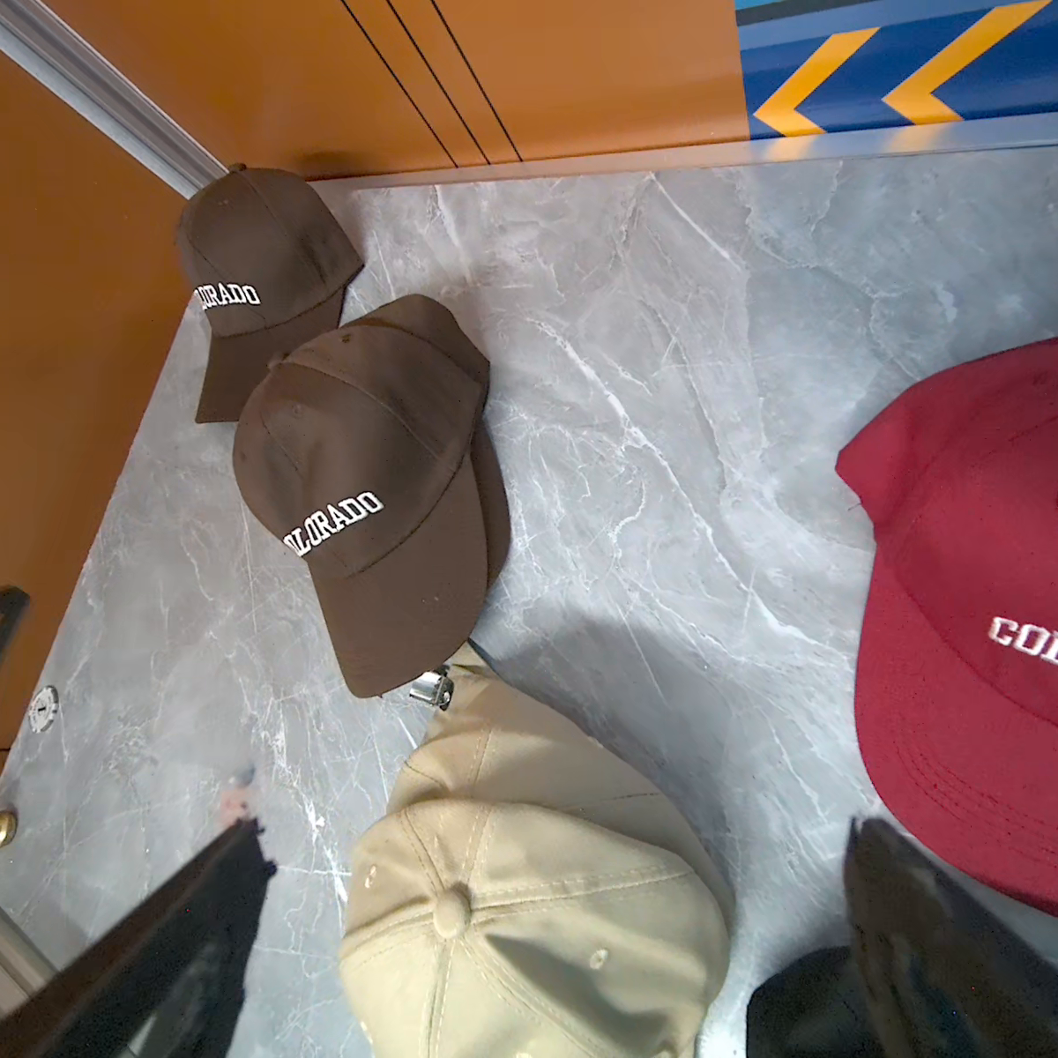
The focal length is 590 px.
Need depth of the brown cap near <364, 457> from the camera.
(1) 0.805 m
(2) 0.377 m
2
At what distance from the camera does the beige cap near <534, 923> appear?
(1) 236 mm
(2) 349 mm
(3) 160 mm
1
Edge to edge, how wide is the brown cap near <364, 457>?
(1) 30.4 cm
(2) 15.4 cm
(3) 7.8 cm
2
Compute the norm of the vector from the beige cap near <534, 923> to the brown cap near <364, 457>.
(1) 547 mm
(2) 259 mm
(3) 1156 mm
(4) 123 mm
2
